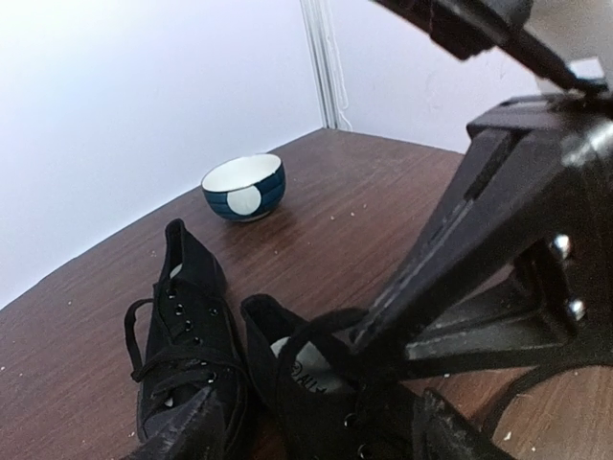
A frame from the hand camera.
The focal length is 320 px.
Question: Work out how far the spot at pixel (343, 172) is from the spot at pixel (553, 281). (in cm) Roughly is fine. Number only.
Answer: 45

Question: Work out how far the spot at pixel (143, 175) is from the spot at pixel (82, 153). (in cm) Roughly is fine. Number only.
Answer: 12

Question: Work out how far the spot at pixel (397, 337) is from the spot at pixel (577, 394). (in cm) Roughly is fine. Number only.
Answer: 20

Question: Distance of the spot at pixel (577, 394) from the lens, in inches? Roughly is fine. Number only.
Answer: 6

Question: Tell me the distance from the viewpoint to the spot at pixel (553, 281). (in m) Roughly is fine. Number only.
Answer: 0.07

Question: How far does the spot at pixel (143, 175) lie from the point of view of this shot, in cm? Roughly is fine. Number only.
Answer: 52

